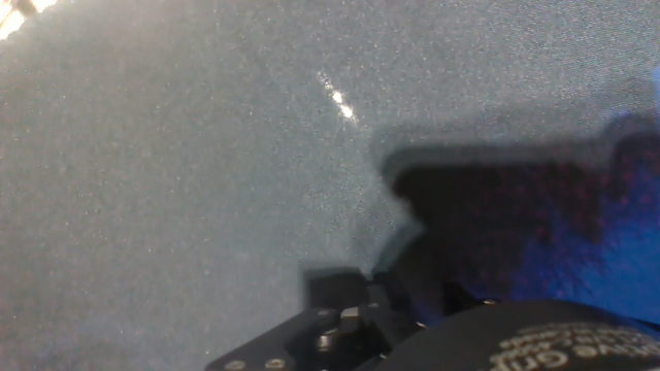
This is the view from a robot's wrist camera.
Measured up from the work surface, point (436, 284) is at 0.0cm.
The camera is 24.1cm above the work surface.
